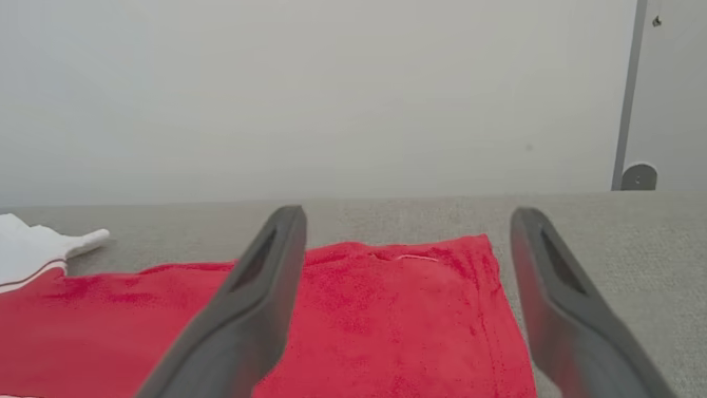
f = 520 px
estimated depth of the spot at (122, 359)	283 millimetres.
farthest of the spot at (229, 5) and the spot at (280, 300)	The spot at (229, 5).
further back: the spot at (74, 207) or the spot at (602, 223)	The spot at (74, 207).
the spot at (101, 214) range from camera	445 millimetres.
the spot at (177, 169) range from camera	675 millimetres.
the spot at (101, 214)–the spot at (602, 223) distance	391 millimetres.
